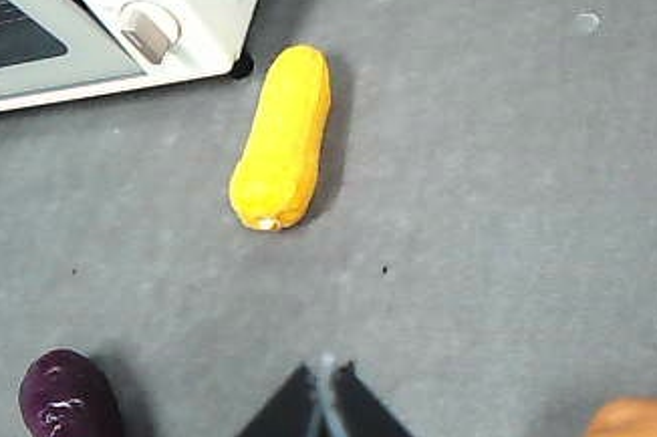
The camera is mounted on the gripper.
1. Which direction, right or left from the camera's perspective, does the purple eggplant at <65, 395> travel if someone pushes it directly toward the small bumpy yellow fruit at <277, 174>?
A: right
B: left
A
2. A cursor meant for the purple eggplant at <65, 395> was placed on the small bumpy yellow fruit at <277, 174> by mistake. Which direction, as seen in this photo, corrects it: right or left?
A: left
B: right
A
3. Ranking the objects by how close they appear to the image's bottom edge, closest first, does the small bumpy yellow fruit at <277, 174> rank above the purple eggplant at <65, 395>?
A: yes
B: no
B
